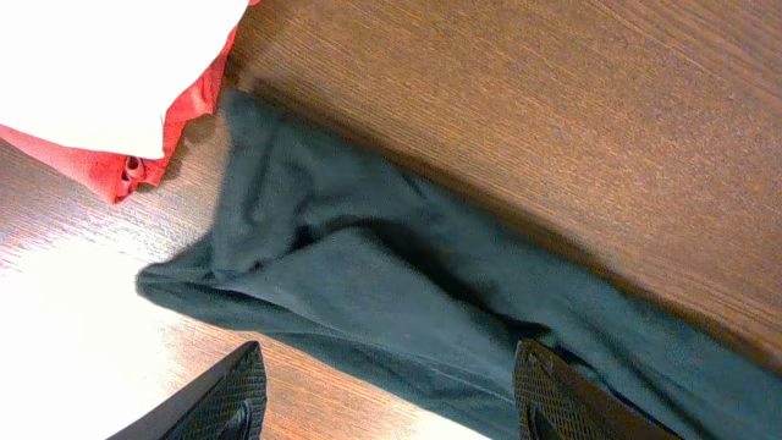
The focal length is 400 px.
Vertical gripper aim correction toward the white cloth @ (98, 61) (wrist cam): Up
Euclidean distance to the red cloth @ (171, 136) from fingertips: 26.6 centimetres
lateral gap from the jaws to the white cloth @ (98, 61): Left by 17.5 centimetres
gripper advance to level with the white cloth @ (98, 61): 18.1 centimetres
